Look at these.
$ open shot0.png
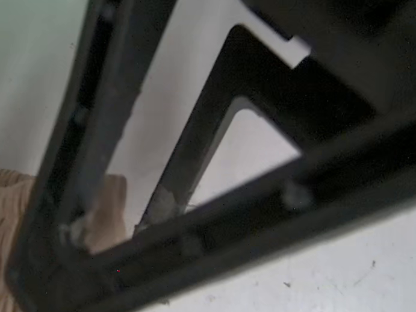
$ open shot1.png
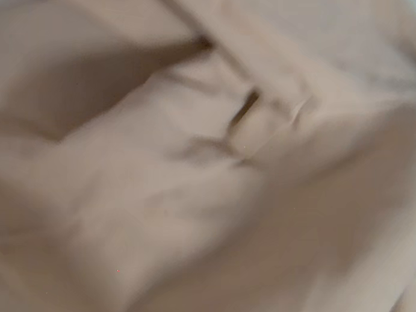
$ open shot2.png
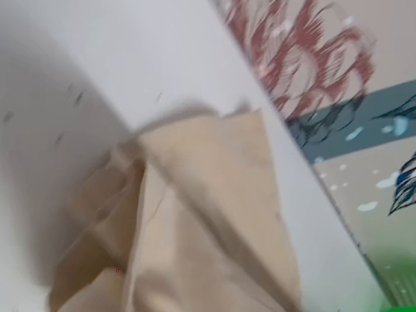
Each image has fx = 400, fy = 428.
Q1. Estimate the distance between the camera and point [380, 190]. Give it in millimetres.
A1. 670

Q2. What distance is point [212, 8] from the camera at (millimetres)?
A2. 458

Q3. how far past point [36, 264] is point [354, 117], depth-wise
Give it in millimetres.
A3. 344

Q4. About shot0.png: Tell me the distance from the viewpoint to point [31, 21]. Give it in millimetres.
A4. 251

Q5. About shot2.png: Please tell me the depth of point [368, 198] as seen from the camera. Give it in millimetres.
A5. 686

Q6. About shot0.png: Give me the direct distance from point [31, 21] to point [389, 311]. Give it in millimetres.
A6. 254

